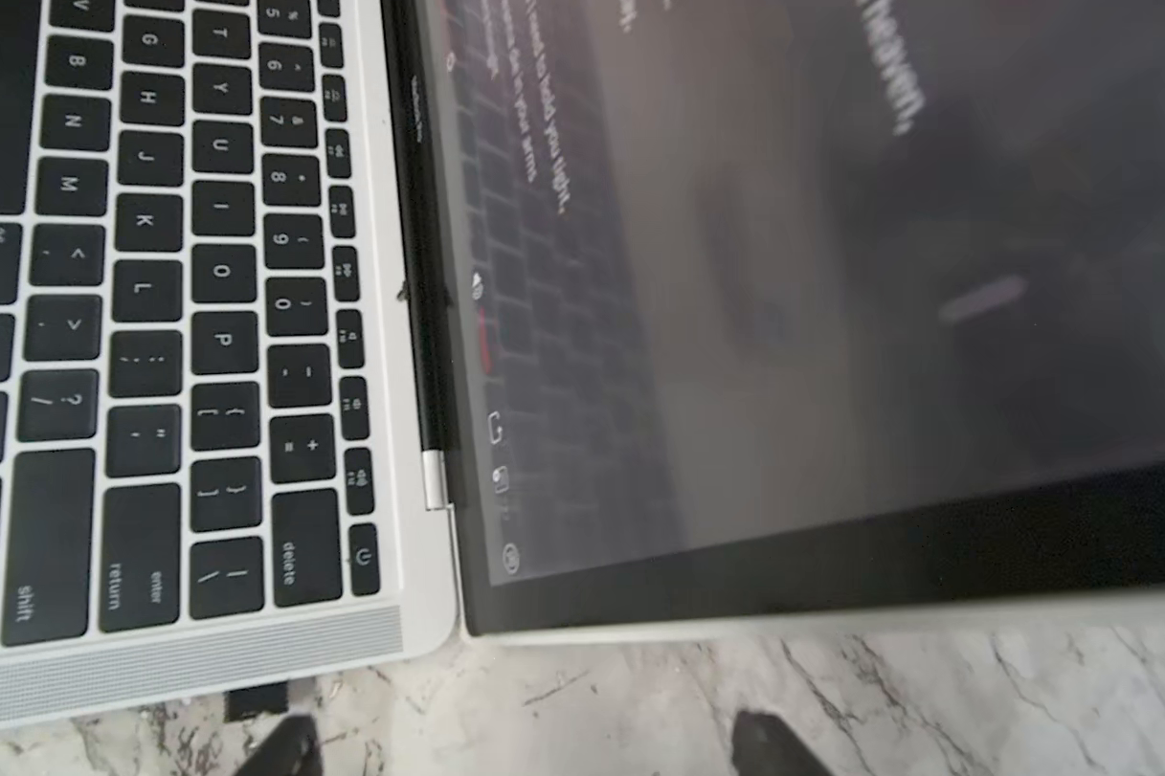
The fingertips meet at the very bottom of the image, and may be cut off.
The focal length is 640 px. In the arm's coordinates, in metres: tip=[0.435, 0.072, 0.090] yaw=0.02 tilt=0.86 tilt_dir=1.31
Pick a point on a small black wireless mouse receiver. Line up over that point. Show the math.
Small black wireless mouse receiver: at (256, 701)
Spot straight below the gripper: (423, 711)
Offset right in the image ≈ -0.041 m
Offset up in the image ≈ 0.002 m
Image right, in the arm's axes = (cos(yaw), sin(yaw)) = (cos(0.02), sin(0.02)) = (1.000, 0.020)
Image up, in the arm's axes = (-sin(yaw), cos(yaw)) = (-0.020, 1.000)
Move = offset right * image right + offset up * image up = -0.041 * (1.000, 0.020) + 0.002 * (-0.020, 1.000) = (-0.041, 0.001) m
Goal = tip + move = (0.435, 0.072) + (-0.041, 0.001) = (0.394, 0.073) m
Distance to move = sqrt((-0.041)^2 + 0.001^2) = 0.041 m
Lined up before moving (within 0.02 m)? 0.041 >= 0.02, so no
